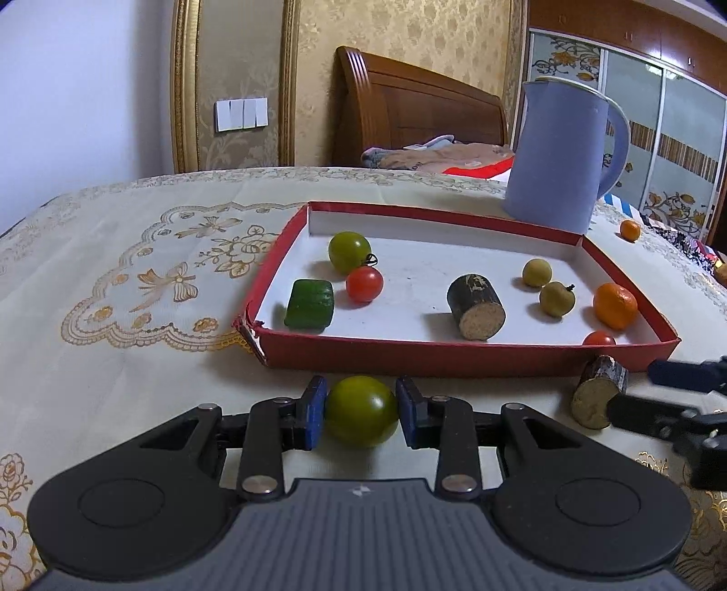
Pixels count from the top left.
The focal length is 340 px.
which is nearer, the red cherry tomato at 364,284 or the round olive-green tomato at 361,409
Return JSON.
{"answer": "round olive-green tomato"}
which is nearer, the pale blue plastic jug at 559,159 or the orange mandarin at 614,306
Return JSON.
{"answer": "orange mandarin"}
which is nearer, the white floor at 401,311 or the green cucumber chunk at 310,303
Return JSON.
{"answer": "green cucumber chunk"}
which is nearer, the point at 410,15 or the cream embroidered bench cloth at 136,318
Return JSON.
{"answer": "cream embroidered bench cloth at 136,318"}
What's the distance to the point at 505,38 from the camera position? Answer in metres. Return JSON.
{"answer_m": 1.98}
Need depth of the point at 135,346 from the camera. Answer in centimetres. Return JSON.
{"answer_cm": 19}
